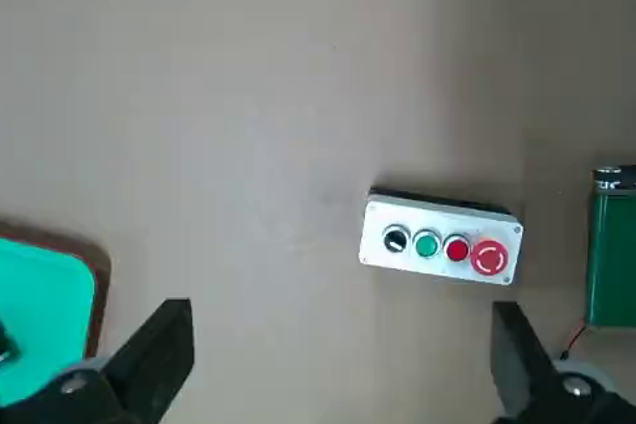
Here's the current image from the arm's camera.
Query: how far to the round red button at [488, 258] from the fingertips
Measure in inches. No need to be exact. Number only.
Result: 16
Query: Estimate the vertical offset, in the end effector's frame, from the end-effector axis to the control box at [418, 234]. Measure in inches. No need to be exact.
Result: down by 4
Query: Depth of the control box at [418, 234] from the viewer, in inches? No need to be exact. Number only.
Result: 21
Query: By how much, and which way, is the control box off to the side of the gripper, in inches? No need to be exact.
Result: right by 2
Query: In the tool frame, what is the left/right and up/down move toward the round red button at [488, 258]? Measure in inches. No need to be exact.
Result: right by 5, down by 4
